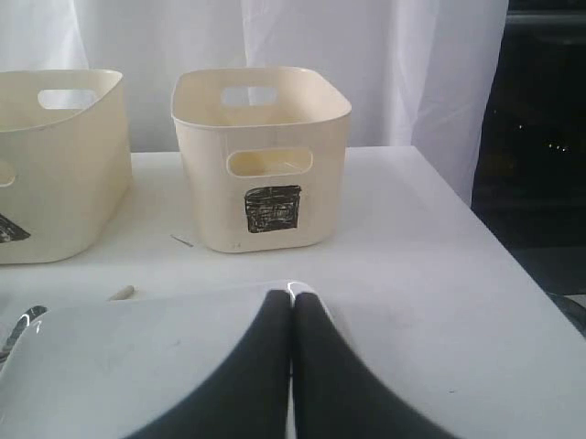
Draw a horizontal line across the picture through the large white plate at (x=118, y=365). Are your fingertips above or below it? above
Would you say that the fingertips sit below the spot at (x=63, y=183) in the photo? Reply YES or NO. YES
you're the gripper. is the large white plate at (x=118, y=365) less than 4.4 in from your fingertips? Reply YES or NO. NO
